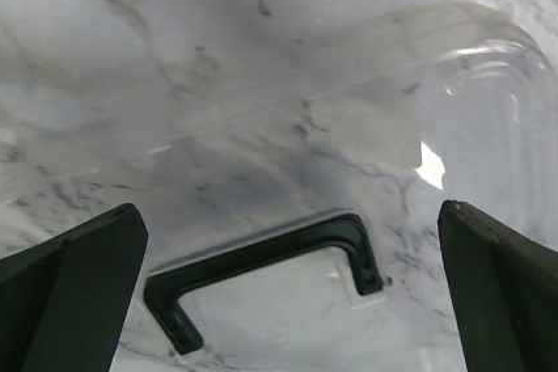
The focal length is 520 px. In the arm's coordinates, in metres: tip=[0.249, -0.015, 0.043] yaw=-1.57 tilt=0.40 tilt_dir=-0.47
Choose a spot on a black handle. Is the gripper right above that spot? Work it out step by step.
Black handle: at (343, 232)
Where the gripper would land: (276, 158)
Offset right in the image: about 0.018 m
Offset up in the image: about -0.016 m
Image right, in the arm's axes = (cos(yaw), sin(yaw)) = (cos(-1.57), sin(-1.57)) = (0.001, -1.000)
Image up, in the arm's axes = (-sin(yaw), cos(yaw)) = (1.000, 0.001)
Move = offset right * image right + offset up * image up = 0.018 * (0.001, -1.000) + (-0.016) * (1.000, 0.001) = (-0.016, -0.018) m
Goal = tip + move = (0.249, -0.015) + (-0.016, -0.018) = (0.233, -0.033) m
Length of the move = sqrt((-0.016)^2 + (-0.018)^2) = 0.024 m
Lined up (within 0.02 m)? 0.024 >= 0.02, so no
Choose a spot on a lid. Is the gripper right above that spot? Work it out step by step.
Lid: at (291, 324)
Where the gripper would land: (276, 158)
Offset right in the image: about 0.003 m
Offset up in the image: about -0.083 m
Image right, in the arm's axes = (cos(yaw), sin(yaw)) = (cos(-1.57), sin(-1.57)) = (0.001, -1.000)
Image up, in the arm's axes = (-sin(yaw), cos(yaw)) = (1.000, 0.001)
Move = offset right * image right + offset up * image up = 0.003 * (0.001, -1.000) + (-0.083) * (1.000, 0.001) = (-0.083, -0.003) m
Goal = tip + move = (0.249, -0.015) + (-0.083, -0.003) = (0.166, -0.018) m
Length of the move = sqrt((-0.083)^2 + (-0.003)^2) = 0.083 m
Lined up (within 0.02 m)? 0.083 >= 0.02, so no
